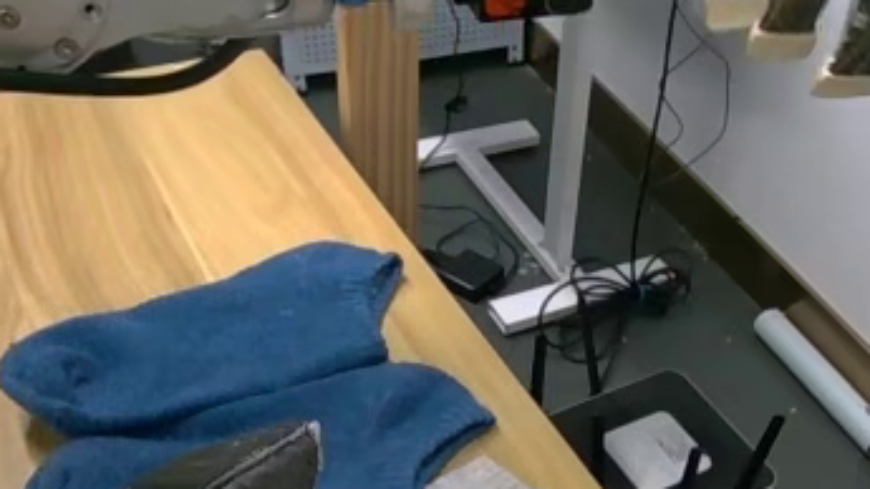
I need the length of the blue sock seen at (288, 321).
175 millimeters
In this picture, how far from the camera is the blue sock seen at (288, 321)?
464 millimeters
